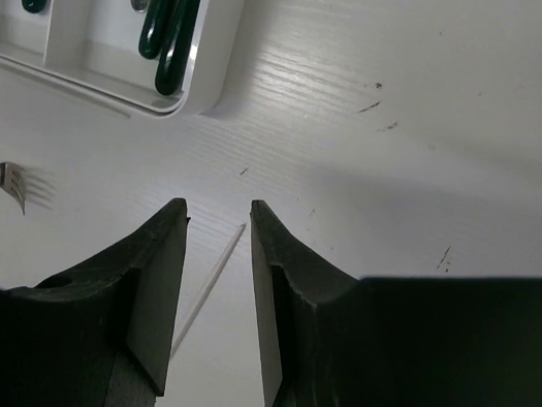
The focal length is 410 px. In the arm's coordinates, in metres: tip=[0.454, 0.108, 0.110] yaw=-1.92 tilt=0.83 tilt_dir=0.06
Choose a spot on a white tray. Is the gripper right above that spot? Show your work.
White tray: pixel (57, 51)
Spot straight below the gripper: (287, 171)
Error right in the picture ~ -0.135 m
Error up in the picture ~ 0.070 m
Picture right, in the arm's axes = (cos(yaw), sin(yaw)) = (cos(-1.92), sin(-1.92)) = (-0.342, -0.940)
Picture up, in the arm's axes = (-sin(yaw), cos(yaw)) = (0.940, -0.342)
Move = error right * picture right + error up * picture up = -0.135 * (-0.342, -0.940) + 0.070 * (0.940, -0.342) = (0.112, 0.103) m
New position = tip + move = (0.454, 0.108) + (0.112, 0.103) = (0.566, 0.211) m
Distance to move = sqrt(0.112**2 + 0.103**2) = 0.152 m
Lined up (within 0.02 m)? 0.152 >= 0.02, so no
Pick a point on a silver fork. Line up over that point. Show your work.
Silver fork: pixel (7, 175)
Spot straight below the gripper: (287, 171)
Error right in the picture ~ -0.232 m
Error up in the picture ~ -0.018 m
Picture right, in the arm's axes = (cos(yaw), sin(yaw)) = (cos(-1.92), sin(-1.92)) = (-0.342, -0.940)
Picture up, in the arm's axes = (-sin(yaw), cos(yaw)) = (0.940, -0.342)
Move = error right * picture right + error up * picture up = -0.232 * (-0.342, -0.940) + (-0.018) * (0.940, -0.342) = (0.062, 0.224) m
New position = tip + move = (0.454, 0.108) + (0.062, 0.224) = (0.516, 0.332) m
Distance to move = sqrt(0.062**2 + 0.224**2) = 0.232 m
Already lined up (within 0.02 m)? 0.232 >= 0.02, so no
